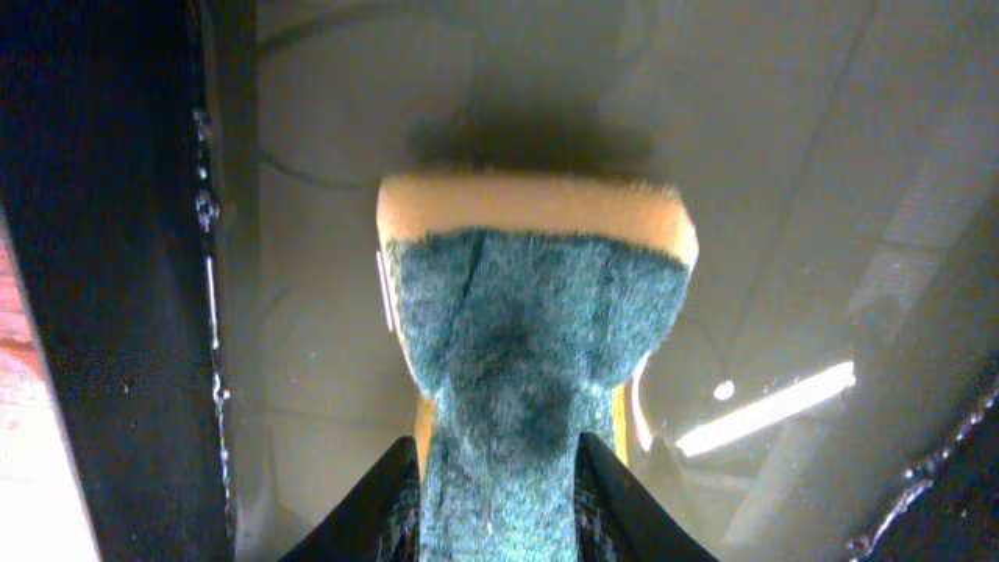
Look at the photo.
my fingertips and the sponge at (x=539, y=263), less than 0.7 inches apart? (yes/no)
no

